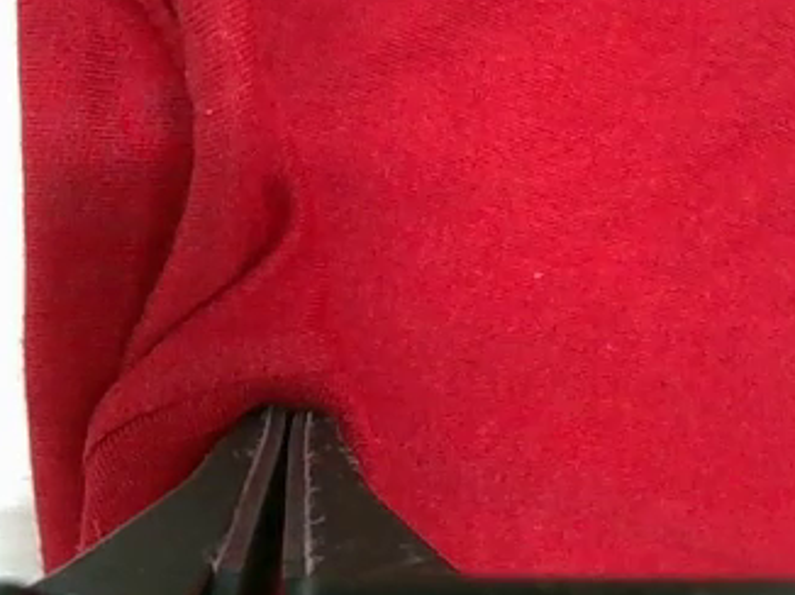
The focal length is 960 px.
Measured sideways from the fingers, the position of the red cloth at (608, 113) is 2.0 inches to the right.
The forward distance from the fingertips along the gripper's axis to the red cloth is 1.7 inches.
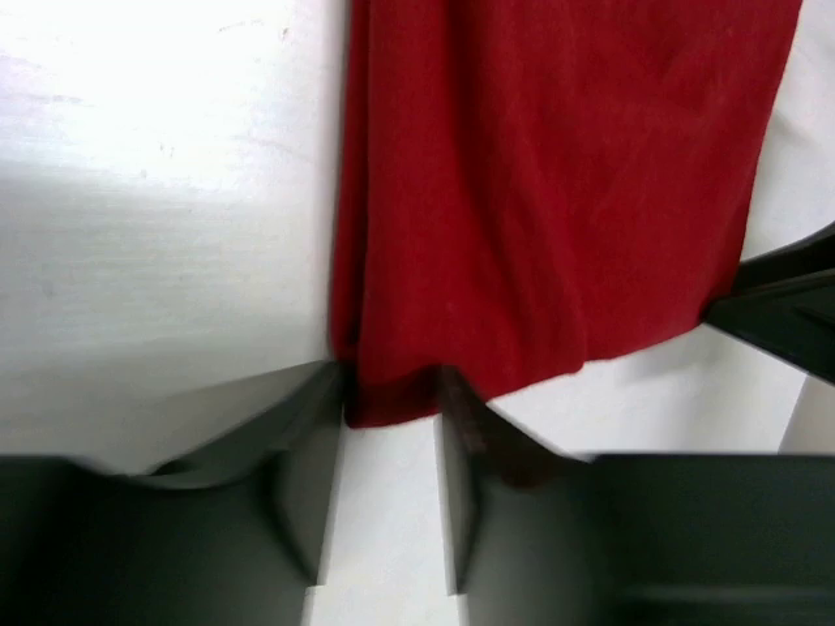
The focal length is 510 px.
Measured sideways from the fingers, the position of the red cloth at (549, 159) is 2.0 inches to the right.
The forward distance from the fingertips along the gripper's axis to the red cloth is 2.5 inches.
